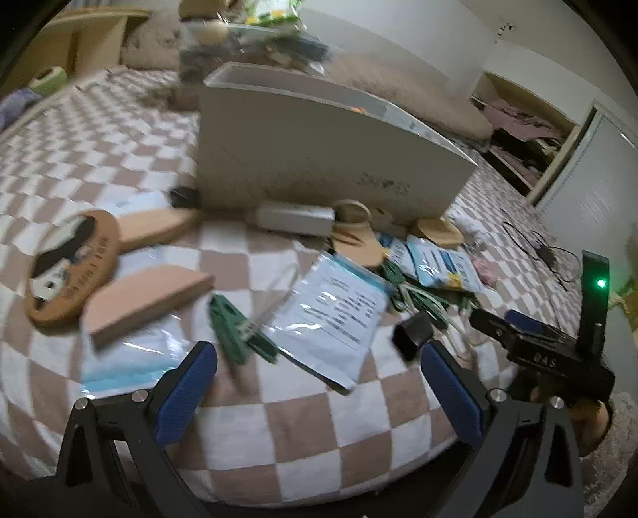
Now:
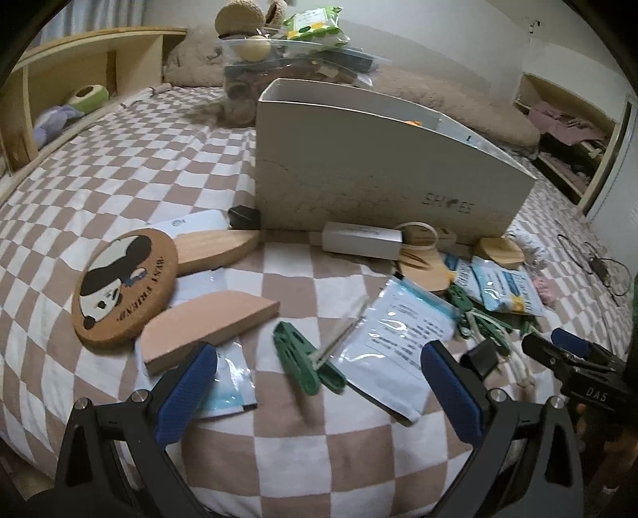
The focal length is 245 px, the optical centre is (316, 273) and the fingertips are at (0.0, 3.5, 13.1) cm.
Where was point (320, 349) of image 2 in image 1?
[251, 320]
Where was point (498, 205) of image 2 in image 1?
[436, 188]
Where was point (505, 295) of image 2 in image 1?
[441, 272]
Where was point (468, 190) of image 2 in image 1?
[406, 173]
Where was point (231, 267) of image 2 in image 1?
[170, 245]
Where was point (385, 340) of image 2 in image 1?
[317, 311]
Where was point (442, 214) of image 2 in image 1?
[377, 194]
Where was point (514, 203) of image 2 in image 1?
[453, 186]
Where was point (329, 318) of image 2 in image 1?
[261, 291]
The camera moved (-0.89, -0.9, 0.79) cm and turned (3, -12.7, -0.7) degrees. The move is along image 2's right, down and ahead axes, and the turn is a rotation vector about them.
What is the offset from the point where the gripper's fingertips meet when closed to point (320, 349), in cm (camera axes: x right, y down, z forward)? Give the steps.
Same point in image 1: (251, 320)
Lens distortion: small
Corrected for the turn = (251, 320) rotated by (-3, 12.7, 0.7) degrees = (306, 331)
Shift in y = 331 - 349 = -18 px
Pixels from centre = 331 - 273 = 58 px
Depth = (focal length * move down - pixels from centre * move ahead) / shift = (245 * (-0.9) - 58 * 0.79) / (-18) = (-220.5 - 45.82) / (-18) = -266.32 / (-18) = 14.8 cm
Right of the camera ~ 0.2 cm
Down from the camera ~ 4.8 cm
Offset = (right, down, depth) - fingertips = (0.2, 4.8, 14.8) - (0.0, 3.5, 13.1) = (0.2, 1.3, 1.7) cm
If I closed now, would that point be between the fingertips? maybe
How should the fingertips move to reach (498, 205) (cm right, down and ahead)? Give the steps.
Same point in image 1: (436, 188)
Lens distortion: too large to triangulate
Depth ~ 20.9 cm
Right of the camera ~ 20.2 cm
Down from the camera ~ -7.5 cm
Offset = (right, down, depth) - fingertips = (20.2, -7.5, 20.9) - (0.0, 3.5, 13.1) = (20.2, -11.0, 7.8) cm
If I closed now, would that point be between the fingertips? no
